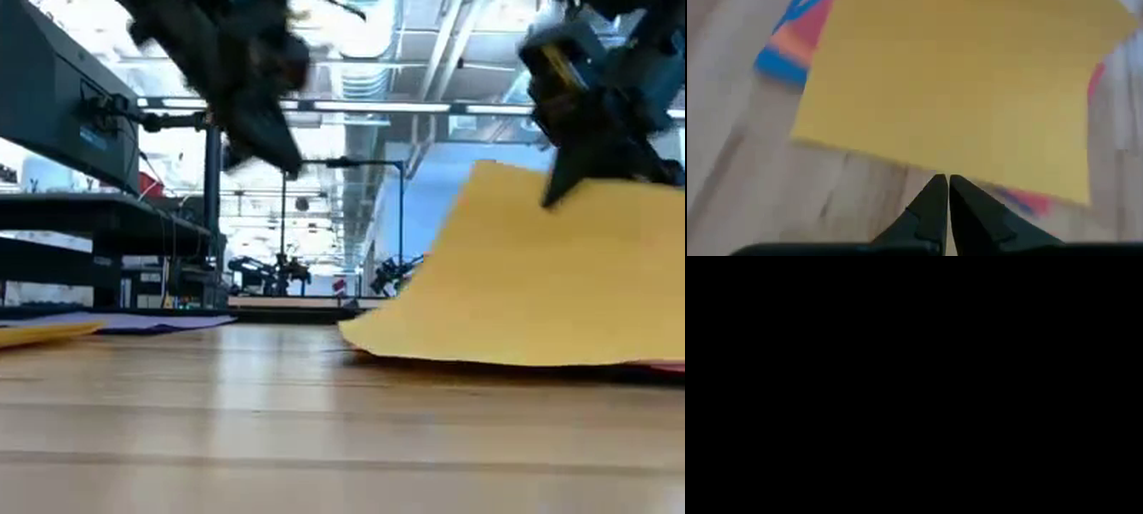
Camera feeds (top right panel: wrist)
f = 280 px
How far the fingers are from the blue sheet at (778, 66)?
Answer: 213 mm
